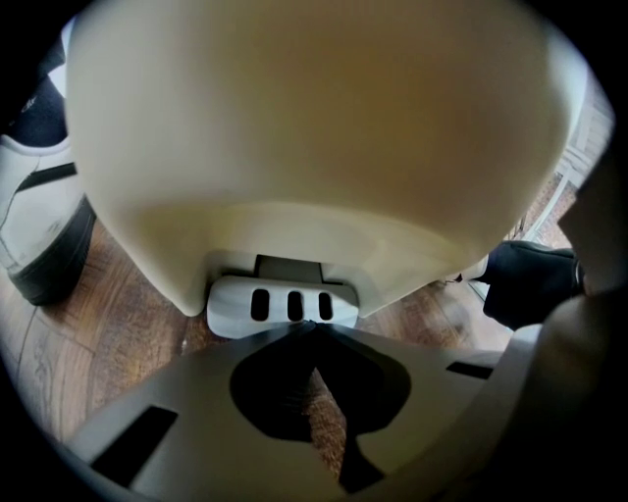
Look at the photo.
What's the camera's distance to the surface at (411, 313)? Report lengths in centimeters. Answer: 20.0 cm
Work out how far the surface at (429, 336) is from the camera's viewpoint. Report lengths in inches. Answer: 7.0 in
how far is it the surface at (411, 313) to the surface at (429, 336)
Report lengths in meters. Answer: 0.048 m
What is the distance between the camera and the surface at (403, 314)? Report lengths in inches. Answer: 7.7 in
